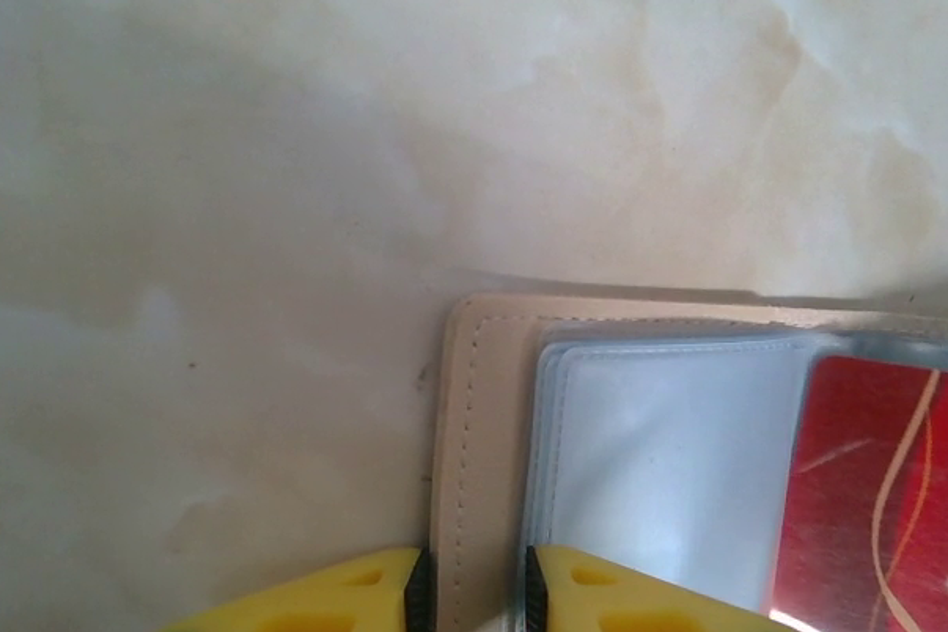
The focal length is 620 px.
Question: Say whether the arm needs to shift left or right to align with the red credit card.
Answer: right

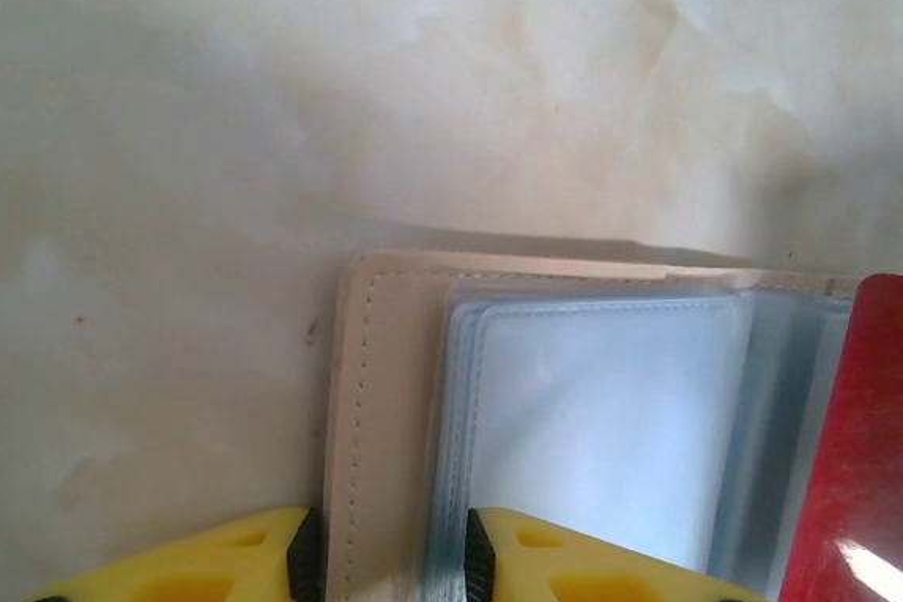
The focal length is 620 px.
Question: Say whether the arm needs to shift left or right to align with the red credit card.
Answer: right

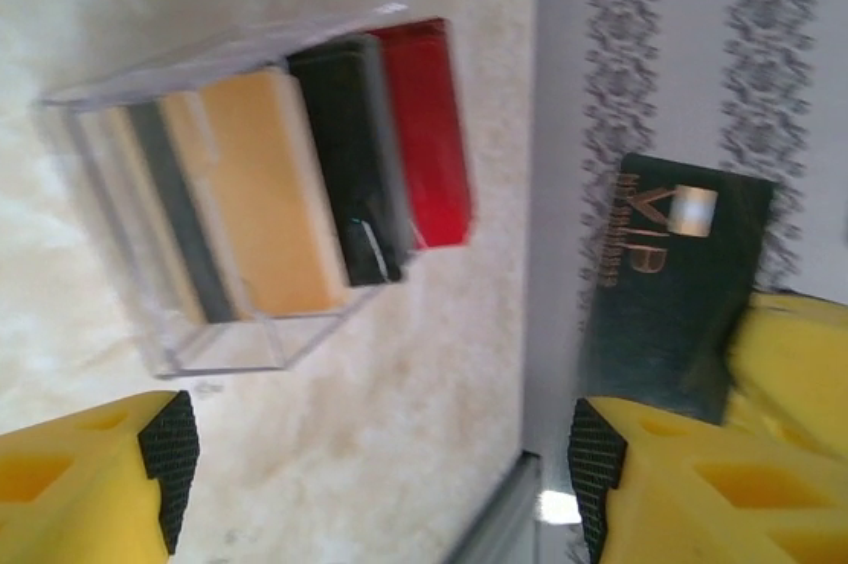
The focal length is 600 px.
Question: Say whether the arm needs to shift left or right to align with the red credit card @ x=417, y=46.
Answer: right

